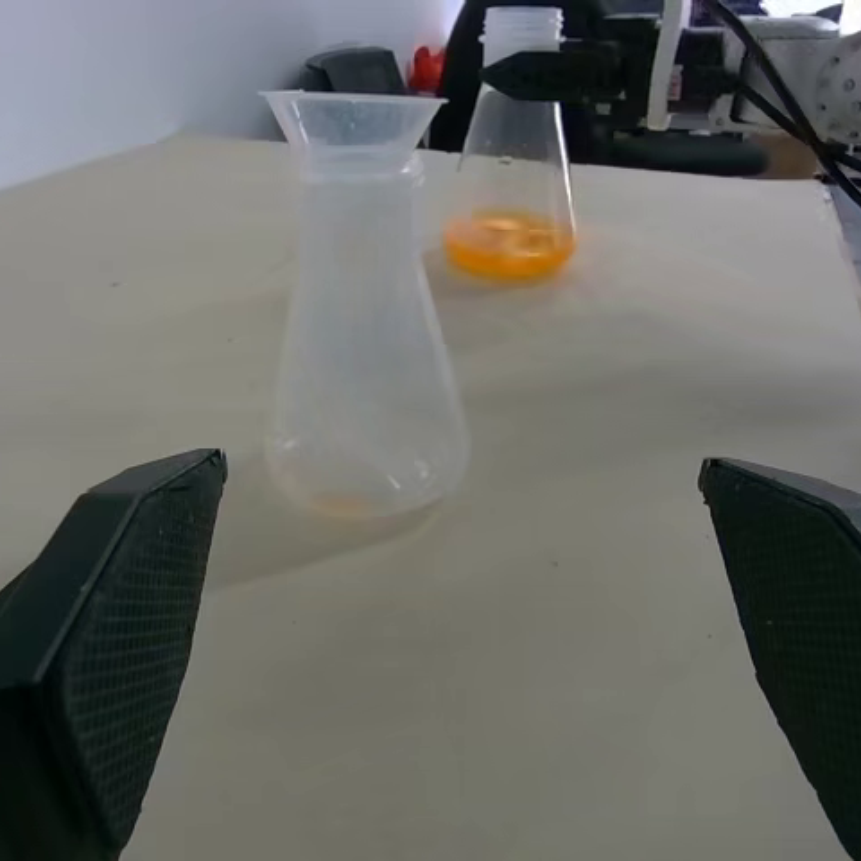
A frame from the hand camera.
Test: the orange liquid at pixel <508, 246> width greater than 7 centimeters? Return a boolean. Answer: False
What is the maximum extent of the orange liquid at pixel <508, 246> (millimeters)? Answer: 86 millimeters.
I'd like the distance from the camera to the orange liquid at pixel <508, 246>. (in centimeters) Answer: 46 centimeters.
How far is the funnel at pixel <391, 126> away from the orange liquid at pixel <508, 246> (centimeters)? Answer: 25 centimeters.
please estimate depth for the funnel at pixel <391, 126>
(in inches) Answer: 9 inches.
